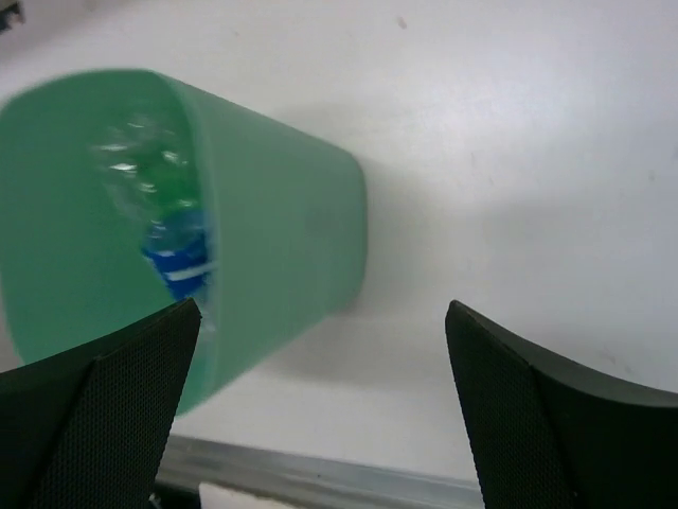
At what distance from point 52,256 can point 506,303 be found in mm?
403

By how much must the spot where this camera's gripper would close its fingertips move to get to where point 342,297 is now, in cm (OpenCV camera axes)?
(1.0, 1.9, 26.1)

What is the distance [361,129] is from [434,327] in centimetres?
22.1

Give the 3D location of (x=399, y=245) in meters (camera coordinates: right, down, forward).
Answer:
(0.064, -0.016, 0.437)

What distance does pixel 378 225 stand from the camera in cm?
44.4

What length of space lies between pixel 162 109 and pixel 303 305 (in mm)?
172

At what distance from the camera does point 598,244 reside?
36.1 cm

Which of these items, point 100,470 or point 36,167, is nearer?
point 100,470

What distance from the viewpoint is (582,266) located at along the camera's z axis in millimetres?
369

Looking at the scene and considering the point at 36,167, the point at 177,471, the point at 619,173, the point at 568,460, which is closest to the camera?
the point at 568,460

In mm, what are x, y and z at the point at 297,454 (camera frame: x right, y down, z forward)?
(-55, 251, 536)

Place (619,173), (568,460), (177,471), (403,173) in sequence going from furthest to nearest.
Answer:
(177,471)
(403,173)
(619,173)
(568,460)

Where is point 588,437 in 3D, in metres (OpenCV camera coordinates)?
(0.039, 0.028, 0.064)

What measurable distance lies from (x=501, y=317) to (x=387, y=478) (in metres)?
0.239

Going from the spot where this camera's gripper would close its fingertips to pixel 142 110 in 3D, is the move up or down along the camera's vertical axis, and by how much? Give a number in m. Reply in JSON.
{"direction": "up", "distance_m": 0.123}

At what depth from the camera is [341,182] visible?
38.0 cm

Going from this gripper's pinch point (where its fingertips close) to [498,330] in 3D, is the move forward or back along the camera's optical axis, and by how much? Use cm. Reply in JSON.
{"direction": "back", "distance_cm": 4.0}

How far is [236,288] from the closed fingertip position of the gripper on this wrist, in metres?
0.099

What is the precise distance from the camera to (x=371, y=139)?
0.434 metres

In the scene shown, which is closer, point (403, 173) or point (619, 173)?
point (619, 173)

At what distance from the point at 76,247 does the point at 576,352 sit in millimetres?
454

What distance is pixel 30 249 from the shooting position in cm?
31.9

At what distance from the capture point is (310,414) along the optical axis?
0.517 m

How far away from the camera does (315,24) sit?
1.446ft

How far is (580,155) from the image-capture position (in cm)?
35.8

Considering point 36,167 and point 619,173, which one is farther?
point 619,173

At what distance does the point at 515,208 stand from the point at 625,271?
10.6cm
